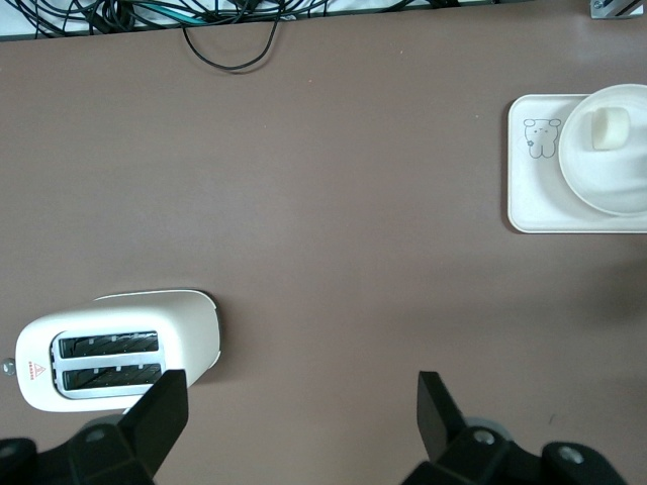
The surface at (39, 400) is 6.4 in above the table.
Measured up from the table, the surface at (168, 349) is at 6.4 in.
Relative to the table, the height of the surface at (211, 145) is 0.0 in.
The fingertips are 18.9 in off the table.
